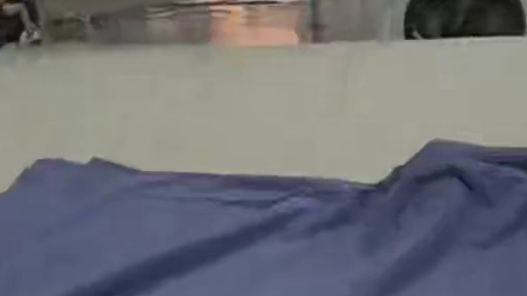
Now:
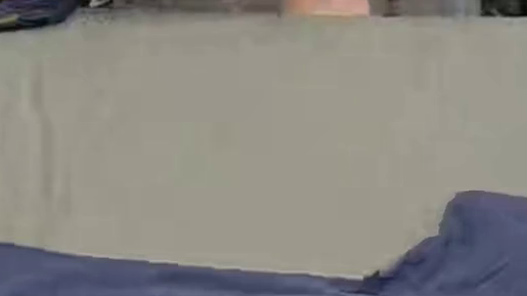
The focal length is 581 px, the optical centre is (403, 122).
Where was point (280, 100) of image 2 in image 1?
[207, 125]
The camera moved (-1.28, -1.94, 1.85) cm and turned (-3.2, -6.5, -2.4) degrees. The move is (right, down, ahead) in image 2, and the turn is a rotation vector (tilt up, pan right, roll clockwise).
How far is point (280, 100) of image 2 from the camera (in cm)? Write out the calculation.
Match in image 1: (207, 125)
Lens distortion: too large to triangulate
Depth: about 73.2 cm
